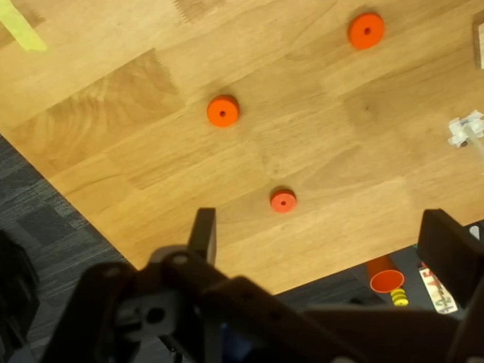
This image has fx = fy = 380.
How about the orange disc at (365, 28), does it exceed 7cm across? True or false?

False.

